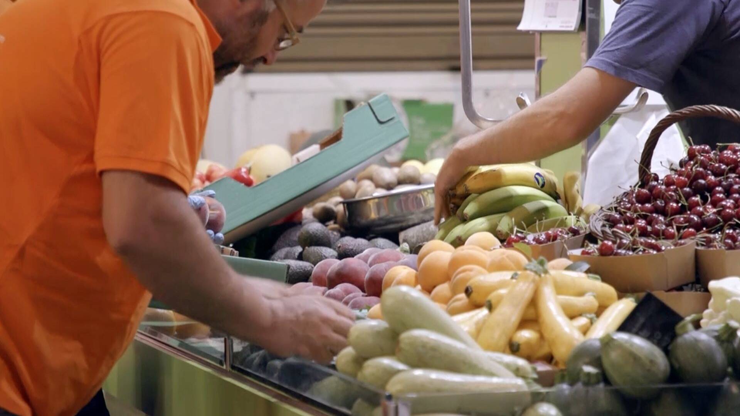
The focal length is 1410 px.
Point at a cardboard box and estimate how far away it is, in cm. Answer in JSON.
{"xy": [644, 269], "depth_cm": 205.5}
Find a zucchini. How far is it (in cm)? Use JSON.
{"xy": [465, 393], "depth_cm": 166.7}
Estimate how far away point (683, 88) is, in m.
2.876
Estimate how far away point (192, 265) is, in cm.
184.0
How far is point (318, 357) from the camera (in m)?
1.922
